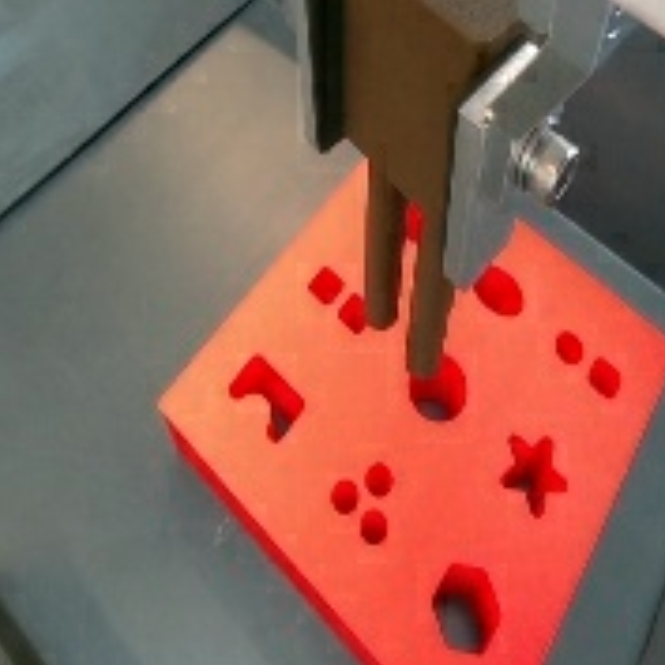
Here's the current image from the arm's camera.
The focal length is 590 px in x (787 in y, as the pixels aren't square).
- please estimate depth for the surface at <648, 238>
Use centimetres.
- 41.8 cm
- Quick one: depth of the surface at <264, 448>? Use centimetres.
- 33.8 cm
- For this image, determine the depth of the surface at <302, 264>. Use centimetres.
- 38.5 cm
- How far would I have to move to get from the surface at <264, 448> to the surface at <231, 336> in a straight line? Use centimetres.
- 6.1 cm
- Which is the more distant of the surface at <479, 69> and the surface at <633, 501>?
- The surface at <633, 501>
- Determine the distance from the surface at <648, 238> to the surface at <302, 264>. Use centimetres.
- 25.7 cm
- The surface at <231, 336> is less than 23 cm from camera, true?
- No
- Quick one: depth of the surface at <403, 182>? Use centimetres.
- 14.5 cm
